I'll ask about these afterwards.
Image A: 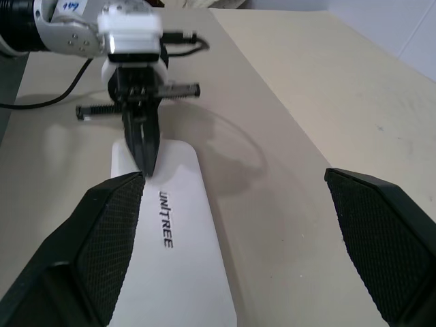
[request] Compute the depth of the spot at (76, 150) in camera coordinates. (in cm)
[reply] The depth is 29.8 centimeters.
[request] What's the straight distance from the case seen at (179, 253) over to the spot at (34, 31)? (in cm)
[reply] 25.9 centimeters or so.
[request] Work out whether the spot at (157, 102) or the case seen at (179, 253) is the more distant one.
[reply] My answer is the spot at (157, 102).
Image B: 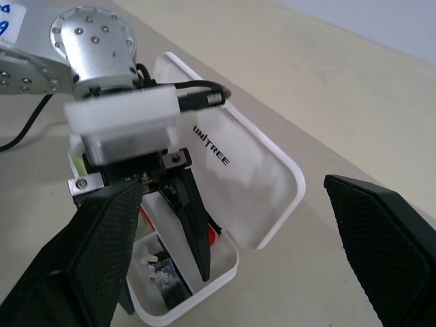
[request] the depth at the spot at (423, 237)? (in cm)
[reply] It's roughly 6.0 centimeters from the lens.
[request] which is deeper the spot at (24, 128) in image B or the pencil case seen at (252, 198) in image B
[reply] The farther one is the spot at (24, 128) in image B.
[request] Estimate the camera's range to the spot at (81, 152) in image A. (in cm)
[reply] It's 29.7 centimeters away.
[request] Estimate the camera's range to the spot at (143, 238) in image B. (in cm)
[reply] About 23.8 centimeters from the camera.
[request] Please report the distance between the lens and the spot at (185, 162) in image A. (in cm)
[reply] Maybe 29.4 centimeters.
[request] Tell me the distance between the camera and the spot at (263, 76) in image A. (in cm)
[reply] Depth: 47.6 centimeters.
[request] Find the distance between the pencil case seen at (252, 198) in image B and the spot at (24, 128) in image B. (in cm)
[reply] Somewhere around 26.4 centimeters.
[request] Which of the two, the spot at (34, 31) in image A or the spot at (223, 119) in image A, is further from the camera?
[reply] The spot at (223, 119) in image A.
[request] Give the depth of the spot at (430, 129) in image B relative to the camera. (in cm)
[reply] Its depth is about 36.6 centimeters.
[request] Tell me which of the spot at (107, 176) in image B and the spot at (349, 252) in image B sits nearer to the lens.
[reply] That's the spot at (349, 252) in image B.
